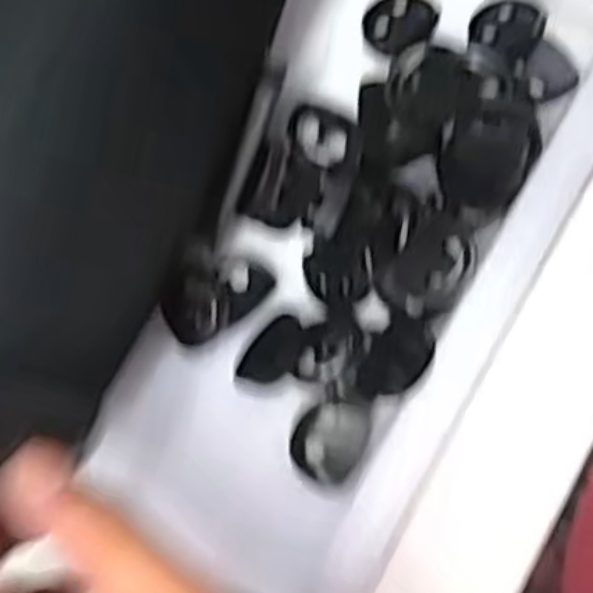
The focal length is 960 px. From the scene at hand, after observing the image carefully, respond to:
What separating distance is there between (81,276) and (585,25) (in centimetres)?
23.7

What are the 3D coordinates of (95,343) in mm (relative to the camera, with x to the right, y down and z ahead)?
(-79, 18, 382)

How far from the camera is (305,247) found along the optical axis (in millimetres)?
397

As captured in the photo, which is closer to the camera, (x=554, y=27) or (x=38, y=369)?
(x=38, y=369)

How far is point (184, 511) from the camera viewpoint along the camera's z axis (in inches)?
15.21

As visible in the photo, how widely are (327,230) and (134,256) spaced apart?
0.258ft

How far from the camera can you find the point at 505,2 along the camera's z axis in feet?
1.36

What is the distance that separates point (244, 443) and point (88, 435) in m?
0.06

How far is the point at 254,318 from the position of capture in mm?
397

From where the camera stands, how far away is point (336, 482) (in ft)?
1.27

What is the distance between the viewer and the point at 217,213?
0.40 metres

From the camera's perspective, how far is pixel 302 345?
391 mm

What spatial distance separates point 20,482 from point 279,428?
148 millimetres

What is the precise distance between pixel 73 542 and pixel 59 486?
1.5 cm

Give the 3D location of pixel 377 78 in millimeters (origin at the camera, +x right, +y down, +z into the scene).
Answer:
(36, -95, 411)

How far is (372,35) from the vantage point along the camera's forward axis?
41.4cm

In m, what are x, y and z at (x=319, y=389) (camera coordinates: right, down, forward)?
(0.009, 0.036, 0.391)

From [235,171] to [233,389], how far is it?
8.8 centimetres

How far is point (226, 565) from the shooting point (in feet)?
1.25
